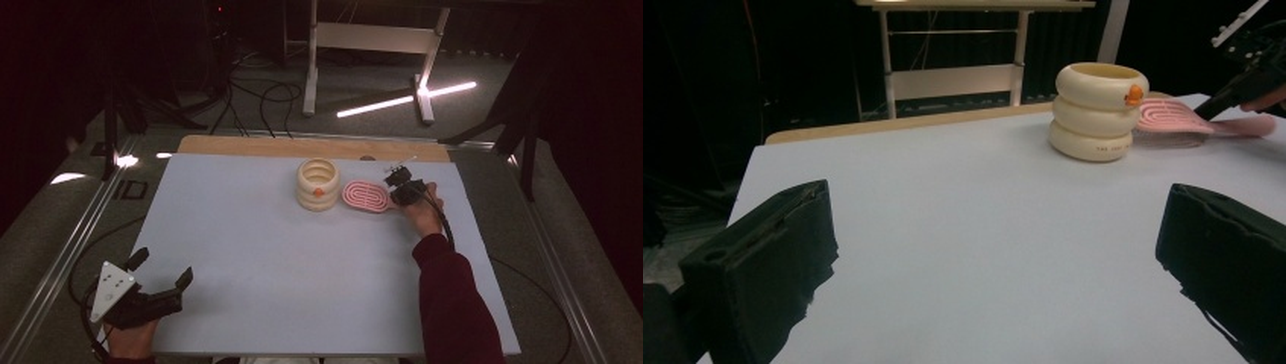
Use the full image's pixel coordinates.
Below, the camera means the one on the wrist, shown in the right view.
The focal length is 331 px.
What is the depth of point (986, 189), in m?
0.343
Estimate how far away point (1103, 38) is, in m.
2.386
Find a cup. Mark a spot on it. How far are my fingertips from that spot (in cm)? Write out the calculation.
Where the fingertips would meet: at (992, 204), depth ≈ 11.4 cm
Cup: at (1100, 111), depth ≈ 36.4 cm
Ahead = object depth - fingertip depth = 36.4 - 11.4 = 25.0 cm
Right of the fingertips ≈ 14.1 cm
Down from the fingertips ≈ -8.6 cm
Distance = sqrt(ahead^2 + right^2 + down^2) = sqrt(25.0^2 + 14.1^2 + (-8.6)^2) = 30.0 cm
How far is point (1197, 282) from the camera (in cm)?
7.8
